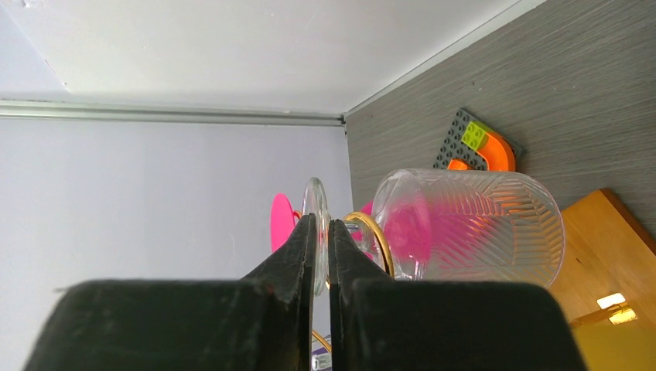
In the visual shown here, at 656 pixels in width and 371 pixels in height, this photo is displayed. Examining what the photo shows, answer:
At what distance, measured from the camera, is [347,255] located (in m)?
0.10

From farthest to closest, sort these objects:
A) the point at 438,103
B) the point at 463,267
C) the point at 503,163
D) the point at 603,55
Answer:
1. the point at 438,103
2. the point at 503,163
3. the point at 603,55
4. the point at 463,267

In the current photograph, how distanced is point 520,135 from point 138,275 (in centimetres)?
77.0

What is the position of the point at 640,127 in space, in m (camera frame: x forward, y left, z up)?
(0.323, -0.303, 0.057)

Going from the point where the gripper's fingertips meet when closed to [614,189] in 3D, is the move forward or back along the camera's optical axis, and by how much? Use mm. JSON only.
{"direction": "forward", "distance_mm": 195}

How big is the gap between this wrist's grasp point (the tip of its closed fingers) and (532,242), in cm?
10.0

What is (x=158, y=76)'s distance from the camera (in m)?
0.59

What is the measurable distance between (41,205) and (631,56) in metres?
0.95

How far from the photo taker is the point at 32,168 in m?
0.66

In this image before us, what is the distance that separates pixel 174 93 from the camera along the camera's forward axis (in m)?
0.68

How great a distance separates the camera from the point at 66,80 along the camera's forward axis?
22.83 inches

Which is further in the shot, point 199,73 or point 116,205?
point 116,205

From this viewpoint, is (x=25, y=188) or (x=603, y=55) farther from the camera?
(x=25, y=188)

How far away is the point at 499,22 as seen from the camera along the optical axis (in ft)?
1.50

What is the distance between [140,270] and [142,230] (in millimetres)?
87

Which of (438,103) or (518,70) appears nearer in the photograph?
(518,70)

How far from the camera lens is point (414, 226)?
15.1cm

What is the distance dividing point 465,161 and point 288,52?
1.079 feet

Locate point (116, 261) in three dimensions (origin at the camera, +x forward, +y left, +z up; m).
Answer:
(0.708, 0.456, -0.160)

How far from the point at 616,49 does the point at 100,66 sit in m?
0.70

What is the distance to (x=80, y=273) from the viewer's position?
680 millimetres

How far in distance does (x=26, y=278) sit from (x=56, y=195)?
16.6 cm

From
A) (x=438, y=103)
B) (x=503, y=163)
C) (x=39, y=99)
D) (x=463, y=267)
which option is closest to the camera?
(x=463, y=267)

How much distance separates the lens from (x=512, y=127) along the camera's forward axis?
447mm

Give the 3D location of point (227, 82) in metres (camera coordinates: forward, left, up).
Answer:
(0.639, 0.197, 0.200)

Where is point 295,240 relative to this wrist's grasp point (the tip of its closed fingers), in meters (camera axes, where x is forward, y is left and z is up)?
(-0.039, 0.008, -0.001)

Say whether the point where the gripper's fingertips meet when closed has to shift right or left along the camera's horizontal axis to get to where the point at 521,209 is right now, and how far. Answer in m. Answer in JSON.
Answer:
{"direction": "right", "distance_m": 0.095}
